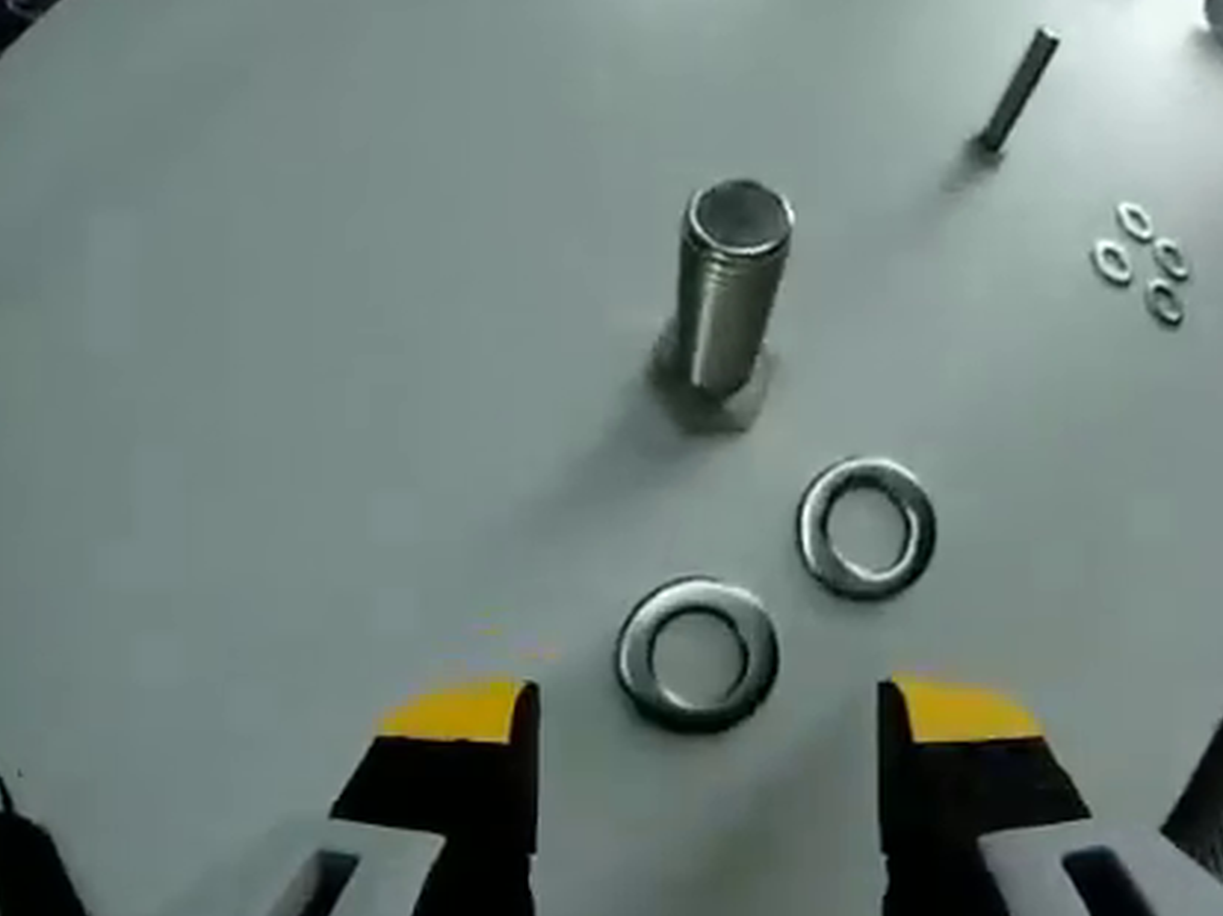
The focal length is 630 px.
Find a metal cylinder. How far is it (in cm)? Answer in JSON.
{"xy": [737, 223], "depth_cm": 10.0}
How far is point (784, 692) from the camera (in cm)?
13.3
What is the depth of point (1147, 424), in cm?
16.5
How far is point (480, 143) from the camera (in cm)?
19.0
